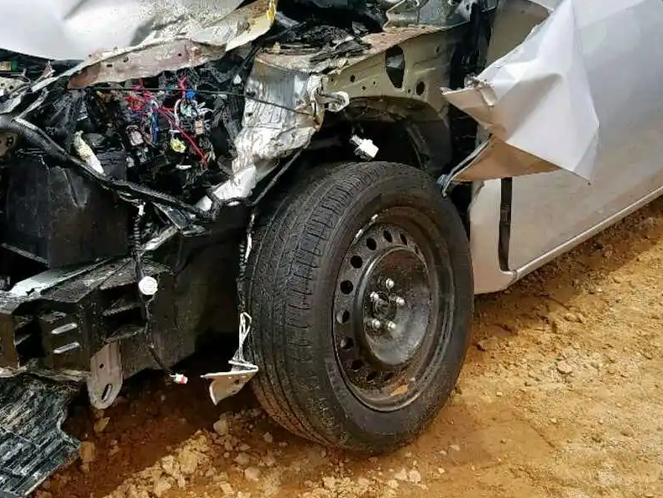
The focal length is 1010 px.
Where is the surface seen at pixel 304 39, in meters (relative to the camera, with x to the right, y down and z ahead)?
(-0.08, -0.62, 2.95)

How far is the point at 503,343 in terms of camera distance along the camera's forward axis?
3.76m

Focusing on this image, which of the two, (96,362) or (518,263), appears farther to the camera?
(518,263)

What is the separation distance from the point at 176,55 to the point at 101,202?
46cm

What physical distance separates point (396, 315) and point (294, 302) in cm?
51

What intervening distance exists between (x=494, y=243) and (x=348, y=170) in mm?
754

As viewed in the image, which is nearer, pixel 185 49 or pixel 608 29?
pixel 185 49

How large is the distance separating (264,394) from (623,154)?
1.75m

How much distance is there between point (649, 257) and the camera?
4.50 meters

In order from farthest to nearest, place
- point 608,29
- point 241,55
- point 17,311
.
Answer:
point 608,29
point 241,55
point 17,311

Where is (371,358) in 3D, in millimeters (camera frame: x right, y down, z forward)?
(110, 305, 2872)

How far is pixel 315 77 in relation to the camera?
2558 millimetres

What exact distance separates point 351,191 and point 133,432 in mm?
1067

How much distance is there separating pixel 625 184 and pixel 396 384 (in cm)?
138

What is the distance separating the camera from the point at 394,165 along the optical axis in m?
2.91

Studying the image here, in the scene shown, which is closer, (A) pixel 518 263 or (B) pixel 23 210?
(B) pixel 23 210

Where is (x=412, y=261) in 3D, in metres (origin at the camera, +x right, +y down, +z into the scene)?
(0.24, 0.04, 2.99)

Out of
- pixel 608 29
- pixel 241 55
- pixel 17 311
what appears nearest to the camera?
pixel 17 311

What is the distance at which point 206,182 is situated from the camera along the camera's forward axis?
2.60 metres

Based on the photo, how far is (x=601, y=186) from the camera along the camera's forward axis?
12.1 feet

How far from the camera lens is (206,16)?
108 inches

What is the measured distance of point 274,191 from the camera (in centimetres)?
280

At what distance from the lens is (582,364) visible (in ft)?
11.9
